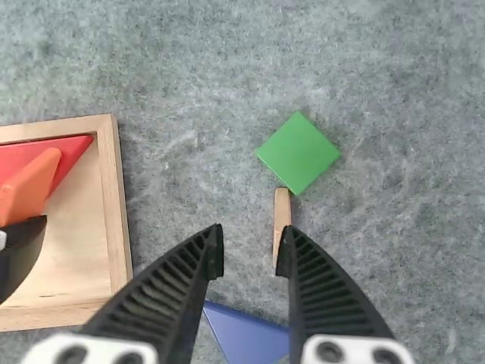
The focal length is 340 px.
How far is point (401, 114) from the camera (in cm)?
20.4
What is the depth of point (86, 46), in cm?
21.6
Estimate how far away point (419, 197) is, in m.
0.201
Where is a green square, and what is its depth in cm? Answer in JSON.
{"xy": [297, 152], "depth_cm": 19.8}
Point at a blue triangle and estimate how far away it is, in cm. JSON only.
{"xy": [250, 330], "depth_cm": 19.5}
